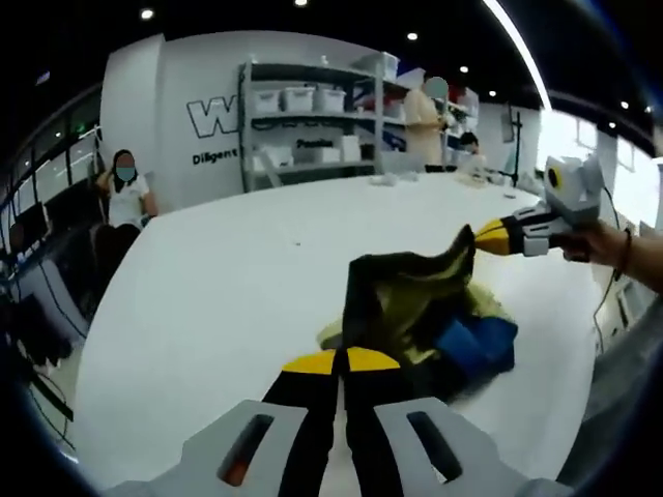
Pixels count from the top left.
1. Pick the farther one: the standing person near (424, 119) or the shelving rack near (312, 124). Answer in a sentence.
Of the standing person near (424, 119) and the shelving rack near (312, 124), the more distant from the viewpoint is the shelving rack.
2. How far away from the viewer does the white table near (227, 280) sit? Answer in a sentence.
The depth at the white table near (227, 280) is 0.34 m.
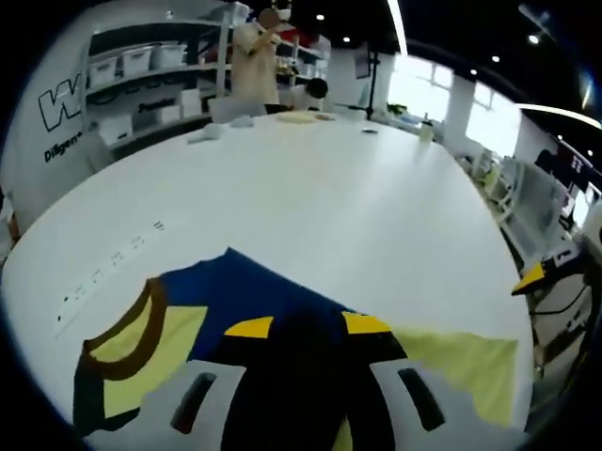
3. Pick the farther one: the surface at (164, 82) or the surface at (452, 267). Answer in a sentence.
Of the surface at (164, 82) and the surface at (452, 267), the more distant from the viewpoint is the surface at (164, 82).
4. How far away from the viewer does the surface at (198, 323) sit? Tell me briefly.
The depth at the surface at (198, 323) is 0.14 m.
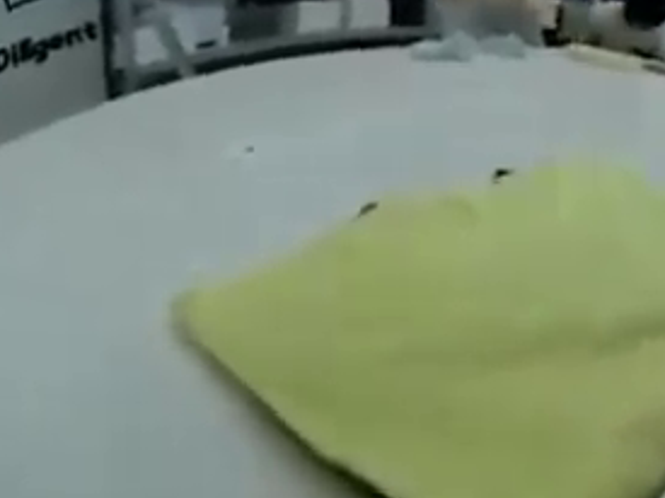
5. Pick the farther one: the surface at (102, 226) or the yellow garment near (513, 339). Answer in a sentence.
Of the surface at (102, 226) and the yellow garment near (513, 339), the more distant from the viewpoint is the surface at (102, 226).
6. How far away from the viewer does the surface at (238, 27) sit? Tell me briefly.
The depth at the surface at (238, 27) is 2.56 m.
